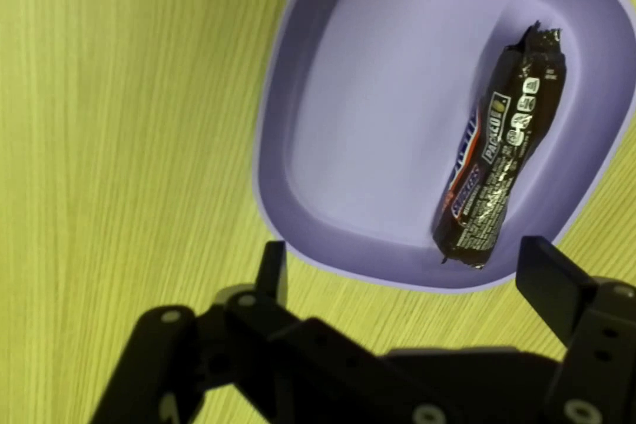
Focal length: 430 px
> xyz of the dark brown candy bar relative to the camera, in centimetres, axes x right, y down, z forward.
(9.5, -4.8, 21.0)
